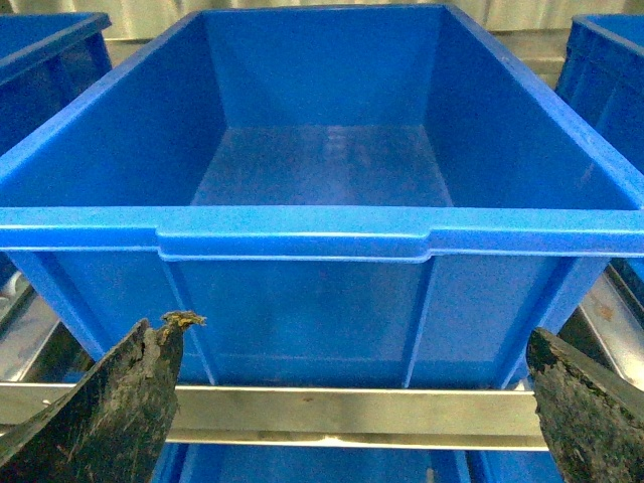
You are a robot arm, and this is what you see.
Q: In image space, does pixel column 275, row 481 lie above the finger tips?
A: No.
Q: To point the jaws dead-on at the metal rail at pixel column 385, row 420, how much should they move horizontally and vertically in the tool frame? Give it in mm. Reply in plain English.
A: To center the metal rail at pixel column 385, row 420 on the tool axis, the gripper moves 37 millimeters right and 177 millimeters down.
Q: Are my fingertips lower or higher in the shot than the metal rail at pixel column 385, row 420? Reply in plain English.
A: In the shot, the fingertips appear higher than the metal rail at pixel column 385, row 420.
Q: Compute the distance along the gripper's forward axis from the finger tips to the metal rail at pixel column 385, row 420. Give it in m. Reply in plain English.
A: In the pointing direction, the distance still to close between the jaws and the metal rail at pixel column 385, row 420 is 0.11 meters.
